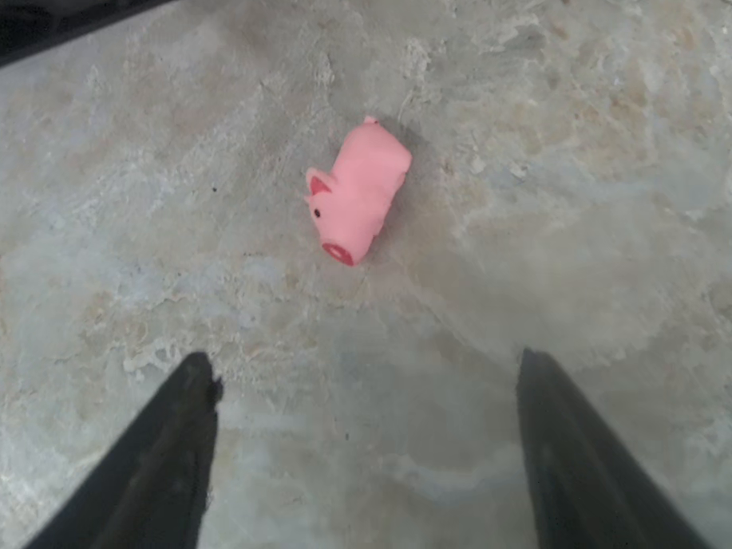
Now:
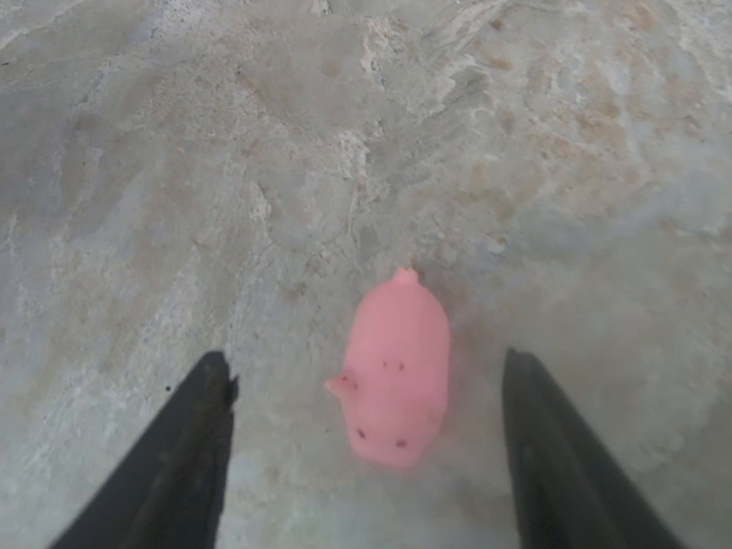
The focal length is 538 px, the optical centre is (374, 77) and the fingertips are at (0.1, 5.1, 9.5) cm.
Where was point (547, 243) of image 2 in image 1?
[560, 182]
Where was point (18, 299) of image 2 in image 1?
[89, 76]
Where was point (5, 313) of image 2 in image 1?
[75, 83]
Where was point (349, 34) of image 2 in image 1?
out of view
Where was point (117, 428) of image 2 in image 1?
[163, 205]
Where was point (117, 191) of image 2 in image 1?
[197, 17]
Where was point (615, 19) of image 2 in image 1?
[664, 31]
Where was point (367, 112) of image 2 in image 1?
[436, 30]
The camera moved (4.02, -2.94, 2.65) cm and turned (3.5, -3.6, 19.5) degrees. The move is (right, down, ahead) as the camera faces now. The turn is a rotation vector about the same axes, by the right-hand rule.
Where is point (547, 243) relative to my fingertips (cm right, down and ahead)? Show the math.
In image 1: (560, 182)
Lens distortion: small
With the camera's turn undone = (560, 182) rotated by (-3.5, 3.6, -19.5) degrees = (632, 142)
Shift in y = 142 - 243 = -101 px
Pixels from centre = 142 - 77 = 65 px
Depth = (focal length * move down - pixels from centre * move ahead) / shift = (538 * (-2.94) - 65 * 2.65) / (-101) = (-1581.72 - 172.25) / (-101) = -1753.97 / (-101) = 17.4 cm
Right of the camera ≈ 5.6 cm
Down from the camera ≈ 5.0 cm
Offset = (right, down, depth) - fingertips = (5.6, 5.0, 17.4) - (0.1, 5.1, 9.5) = (5.5, -0.1, 7.9) cm
Is that point where the fingertips would close? no
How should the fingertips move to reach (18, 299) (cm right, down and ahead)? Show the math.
In image 1: (89, 76)
Lens distortion: small
With the camera's turn undone = (89, 76) rotated by (-3.5, 3.6, -19.5) degrees = (149, 195)
Shift in x = 149 - 18 = 131 px
Pixels from centre = 149 - 374 = -225 px
Depth = (focal length * move right - pixels from centre * move ahead) / shift = (538 * 4.02 - (-225) * 2.65) / 131 = (2162.76 - (-596.25)) / 131 = 2759.01 / 131 = 21.1 cm
Right of the camera ≈ -13.9 cm
Down from the camera ≈ 8.2 cm
Offset = (right, down, depth) - fingertips = (-13.9, 8.2, 21.1) - (0.1, 5.1, 9.5) = (-14.0, 3.1, 11.6) cm
Is that point where the fingertips would close? no
